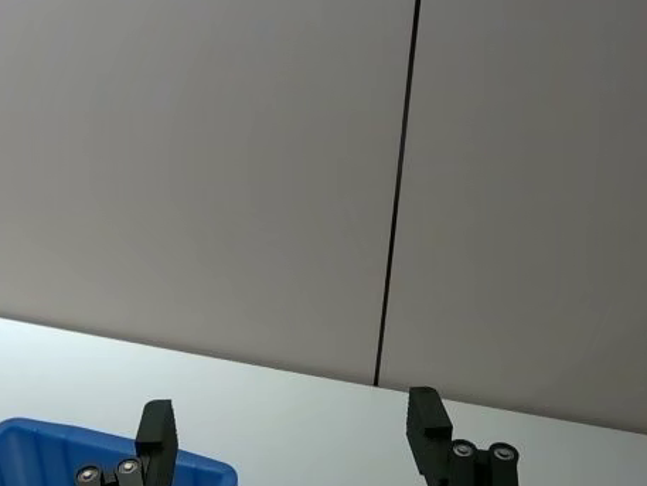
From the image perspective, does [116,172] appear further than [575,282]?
Yes

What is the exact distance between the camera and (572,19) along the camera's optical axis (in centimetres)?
43.0

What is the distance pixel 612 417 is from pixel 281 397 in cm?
30.4

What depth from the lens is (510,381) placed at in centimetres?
53.5

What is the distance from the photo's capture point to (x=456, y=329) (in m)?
0.53

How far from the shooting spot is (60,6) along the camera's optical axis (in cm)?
51.3

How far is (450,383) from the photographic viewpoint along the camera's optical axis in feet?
1.80

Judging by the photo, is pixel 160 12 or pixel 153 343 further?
pixel 153 343

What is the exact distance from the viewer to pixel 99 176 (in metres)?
0.56

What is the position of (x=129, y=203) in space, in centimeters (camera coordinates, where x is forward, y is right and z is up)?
(56.3, -20.0, 4.1)

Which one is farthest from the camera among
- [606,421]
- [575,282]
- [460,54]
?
[606,421]

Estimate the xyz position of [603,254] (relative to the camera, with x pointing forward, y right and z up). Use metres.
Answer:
(0.477, 0.229, -0.010)

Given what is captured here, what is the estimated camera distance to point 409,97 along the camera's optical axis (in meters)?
0.48

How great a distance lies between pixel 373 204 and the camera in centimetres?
51.0

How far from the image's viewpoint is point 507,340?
1.712 feet

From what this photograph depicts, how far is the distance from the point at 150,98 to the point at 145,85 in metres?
0.01

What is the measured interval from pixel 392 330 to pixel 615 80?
275 mm

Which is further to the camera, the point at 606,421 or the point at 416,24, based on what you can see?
the point at 606,421

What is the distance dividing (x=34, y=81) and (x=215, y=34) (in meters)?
0.20

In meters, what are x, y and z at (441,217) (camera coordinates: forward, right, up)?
(0.499, 0.102, 0.022)

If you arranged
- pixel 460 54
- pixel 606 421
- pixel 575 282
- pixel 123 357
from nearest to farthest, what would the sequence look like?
pixel 460 54
pixel 575 282
pixel 606 421
pixel 123 357

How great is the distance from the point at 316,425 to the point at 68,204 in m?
0.35

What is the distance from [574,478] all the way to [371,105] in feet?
1.14
